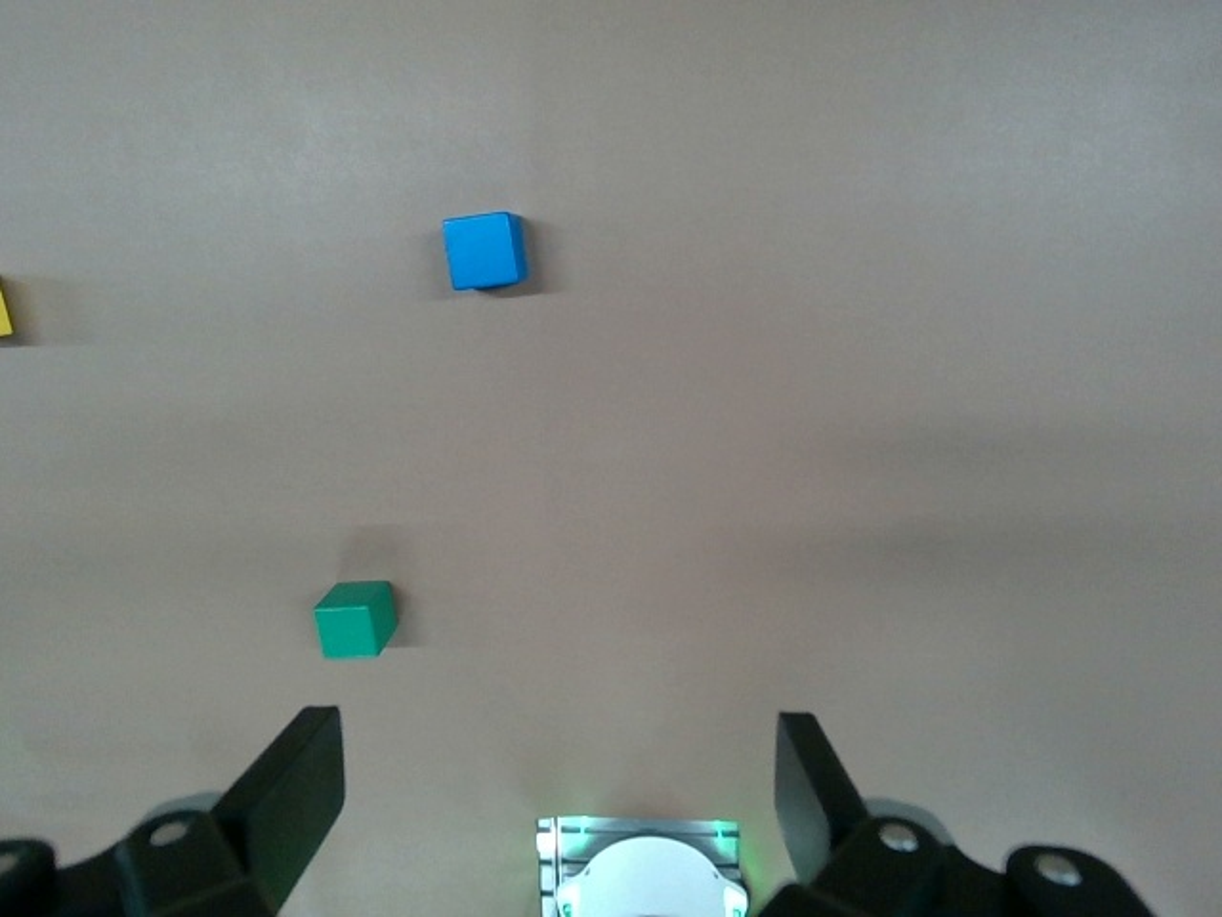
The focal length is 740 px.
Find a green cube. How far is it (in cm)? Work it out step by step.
Pixel: (356, 619)
Endpoints: (316, 622), (398, 617)
Apparent size = √((398 - 316)² + (622 - 617)²) = 82 px
Physical size ≈ 6.9 cm
Depth = focal length · physical size / apparent size = 740 · 6.9 / 82 = 62.3 cm
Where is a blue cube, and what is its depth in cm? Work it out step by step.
Pixel: (485, 253)
Endpoints: (481, 215), (491, 289)
Apparent size = √((491 - 481)² + (289 - 215)²) = 75 px
Physical size ≈ 5.2 cm
Depth = focal length · physical size / apparent size = 740 · 5.2 / 75 = 51.3 cm
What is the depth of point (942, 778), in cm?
68.1
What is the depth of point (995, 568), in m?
0.623
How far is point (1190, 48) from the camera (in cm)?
51.3
